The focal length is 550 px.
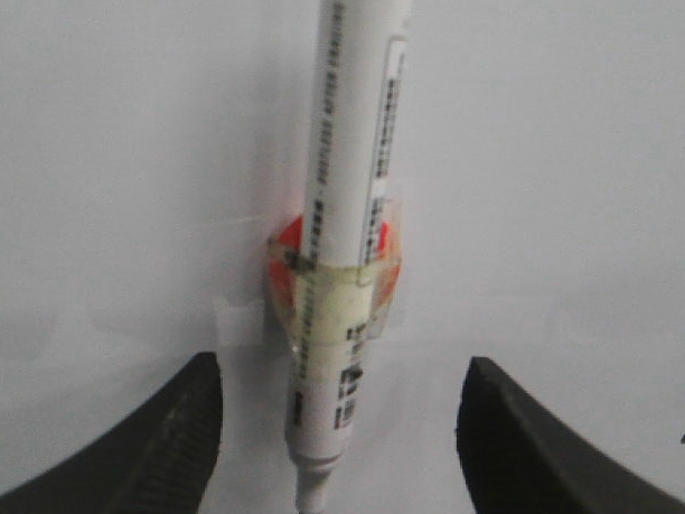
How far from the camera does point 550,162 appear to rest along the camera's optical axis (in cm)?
13.2

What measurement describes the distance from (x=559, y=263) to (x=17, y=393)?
13.1cm

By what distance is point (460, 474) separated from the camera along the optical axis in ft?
0.532

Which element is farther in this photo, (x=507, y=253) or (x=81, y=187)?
(x=507, y=253)

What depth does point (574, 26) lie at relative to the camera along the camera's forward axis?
0.121 m

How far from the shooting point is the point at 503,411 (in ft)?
0.302

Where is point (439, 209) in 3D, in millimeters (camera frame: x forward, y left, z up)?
(129, -23, 11)

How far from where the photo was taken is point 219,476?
14.0 centimetres

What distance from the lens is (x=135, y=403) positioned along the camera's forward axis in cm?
12.7

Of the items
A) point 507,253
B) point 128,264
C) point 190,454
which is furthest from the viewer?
point 507,253

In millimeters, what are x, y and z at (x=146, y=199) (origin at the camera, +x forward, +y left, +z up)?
(109, 39, 11)

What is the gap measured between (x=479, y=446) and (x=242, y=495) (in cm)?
7.1

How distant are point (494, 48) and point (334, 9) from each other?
0.158ft

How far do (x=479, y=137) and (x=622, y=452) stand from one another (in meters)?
0.115

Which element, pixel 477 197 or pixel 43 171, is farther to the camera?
pixel 477 197

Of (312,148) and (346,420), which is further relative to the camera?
(346,420)

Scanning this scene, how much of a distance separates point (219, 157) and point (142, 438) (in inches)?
2.10

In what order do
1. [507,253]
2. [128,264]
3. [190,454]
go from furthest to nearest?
1. [507,253]
2. [128,264]
3. [190,454]

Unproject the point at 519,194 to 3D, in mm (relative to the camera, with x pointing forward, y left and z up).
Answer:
(133, -43, 15)

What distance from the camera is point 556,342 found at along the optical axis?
6.04 inches

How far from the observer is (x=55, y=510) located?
2.48 inches

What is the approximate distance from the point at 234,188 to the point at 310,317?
0.100ft

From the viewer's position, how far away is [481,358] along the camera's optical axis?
4.43 inches
